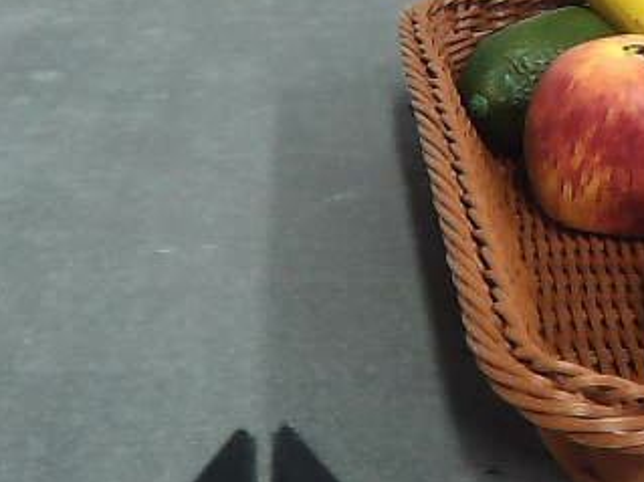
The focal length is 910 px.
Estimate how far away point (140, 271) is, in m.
0.362
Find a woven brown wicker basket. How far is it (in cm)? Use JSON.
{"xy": [558, 303], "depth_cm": 31.4}
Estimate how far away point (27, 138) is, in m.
0.466
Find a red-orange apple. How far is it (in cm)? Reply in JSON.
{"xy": [628, 111], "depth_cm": 31.1}
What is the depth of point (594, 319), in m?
0.307
